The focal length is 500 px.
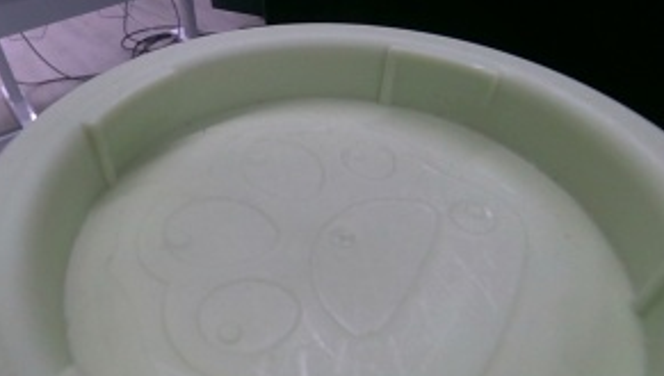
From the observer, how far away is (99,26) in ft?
7.221

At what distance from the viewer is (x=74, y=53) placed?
199.8cm

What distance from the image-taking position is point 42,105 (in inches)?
66.82

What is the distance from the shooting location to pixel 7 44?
2.049 metres

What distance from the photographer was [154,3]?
7.868 feet

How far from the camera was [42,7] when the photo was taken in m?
1.592
